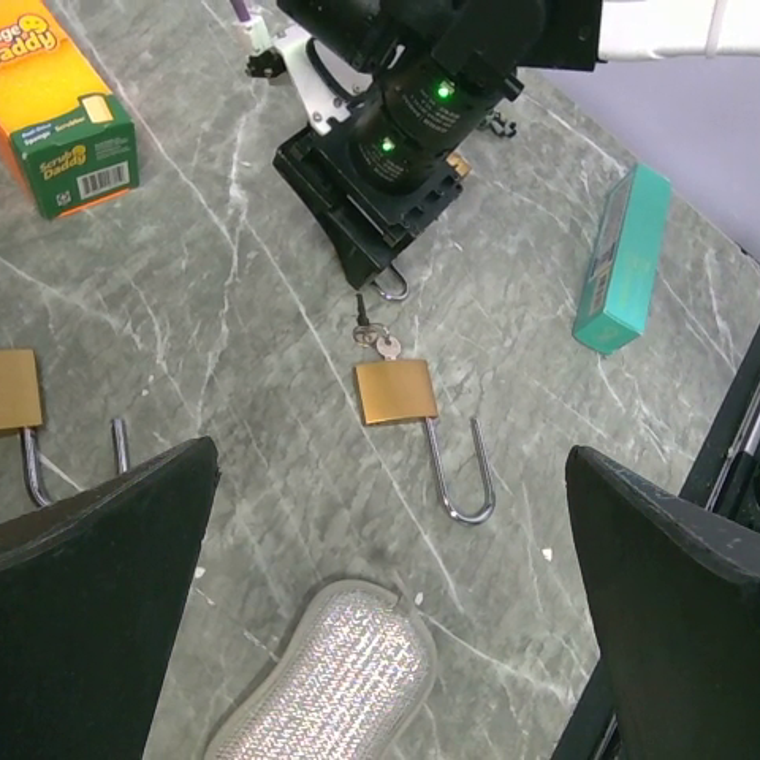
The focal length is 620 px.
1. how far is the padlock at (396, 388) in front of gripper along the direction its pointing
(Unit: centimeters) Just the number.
20.2
